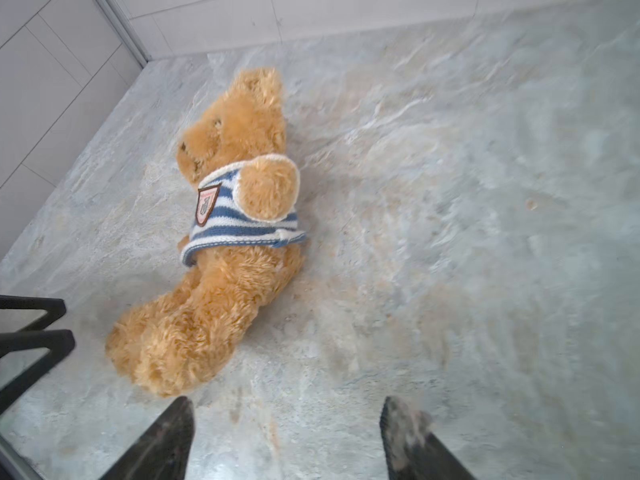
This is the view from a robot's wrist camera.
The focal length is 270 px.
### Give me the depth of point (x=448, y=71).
40.3 cm or so.

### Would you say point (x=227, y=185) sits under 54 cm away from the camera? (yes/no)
Yes

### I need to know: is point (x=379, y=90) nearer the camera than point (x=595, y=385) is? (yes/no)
No

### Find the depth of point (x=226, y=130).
25.0 cm or so.

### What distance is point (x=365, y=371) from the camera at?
24.3 cm or so.

